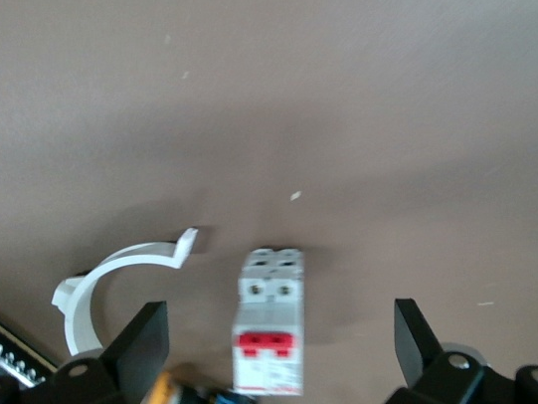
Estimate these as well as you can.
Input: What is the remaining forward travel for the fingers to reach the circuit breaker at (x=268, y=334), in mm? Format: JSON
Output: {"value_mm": 37}
